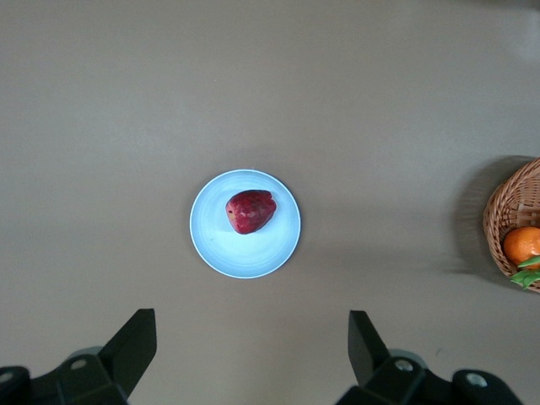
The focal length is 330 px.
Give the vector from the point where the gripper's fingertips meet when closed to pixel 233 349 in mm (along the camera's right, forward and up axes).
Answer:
(-67, 477, -220)

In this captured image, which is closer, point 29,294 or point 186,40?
point 186,40

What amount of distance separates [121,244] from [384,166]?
51.1cm

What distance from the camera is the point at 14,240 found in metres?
0.61

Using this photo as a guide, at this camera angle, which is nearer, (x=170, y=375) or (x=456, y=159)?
(x=456, y=159)

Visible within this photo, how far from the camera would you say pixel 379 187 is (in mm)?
609

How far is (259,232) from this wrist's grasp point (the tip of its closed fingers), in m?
0.44

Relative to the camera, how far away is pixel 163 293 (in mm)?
625

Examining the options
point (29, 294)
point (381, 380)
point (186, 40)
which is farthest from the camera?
point (29, 294)

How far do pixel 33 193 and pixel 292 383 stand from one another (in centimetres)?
61.5

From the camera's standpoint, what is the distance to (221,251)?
609 millimetres

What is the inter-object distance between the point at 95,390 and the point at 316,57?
1.961ft

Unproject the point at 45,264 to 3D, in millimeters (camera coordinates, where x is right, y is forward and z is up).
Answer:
(-430, 614, -111)

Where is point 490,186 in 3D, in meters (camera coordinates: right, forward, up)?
(0.412, 0.613, 0.036)

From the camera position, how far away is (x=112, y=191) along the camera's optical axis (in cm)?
60.0

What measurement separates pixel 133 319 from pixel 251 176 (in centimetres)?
46.1

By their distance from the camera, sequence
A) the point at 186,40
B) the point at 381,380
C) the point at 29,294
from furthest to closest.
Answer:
the point at 29,294 > the point at 186,40 > the point at 381,380

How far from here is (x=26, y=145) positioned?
0.59m

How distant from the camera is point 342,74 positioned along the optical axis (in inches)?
23.01

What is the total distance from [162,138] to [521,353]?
81.6 centimetres

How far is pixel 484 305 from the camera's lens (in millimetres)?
639

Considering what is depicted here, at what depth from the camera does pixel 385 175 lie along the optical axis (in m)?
0.61

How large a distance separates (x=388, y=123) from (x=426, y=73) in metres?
0.11

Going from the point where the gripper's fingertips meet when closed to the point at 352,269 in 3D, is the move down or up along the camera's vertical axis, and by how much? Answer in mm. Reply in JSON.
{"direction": "down", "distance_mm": 59}

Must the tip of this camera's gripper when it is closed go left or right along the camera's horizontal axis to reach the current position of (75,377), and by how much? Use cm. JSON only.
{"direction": "left", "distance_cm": 5.0}

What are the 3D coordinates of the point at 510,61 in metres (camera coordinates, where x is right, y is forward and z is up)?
(0.432, 0.588, 0.263)
